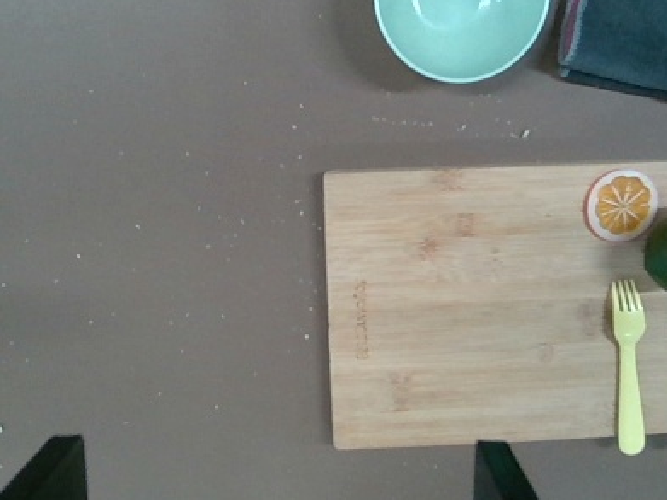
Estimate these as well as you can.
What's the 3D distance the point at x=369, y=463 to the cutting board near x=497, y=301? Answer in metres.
0.184 meters.
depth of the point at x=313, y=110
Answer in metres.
0.503 meters.
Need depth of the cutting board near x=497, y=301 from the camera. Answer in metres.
0.535 meters.
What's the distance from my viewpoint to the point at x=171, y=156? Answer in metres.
0.510 meters.
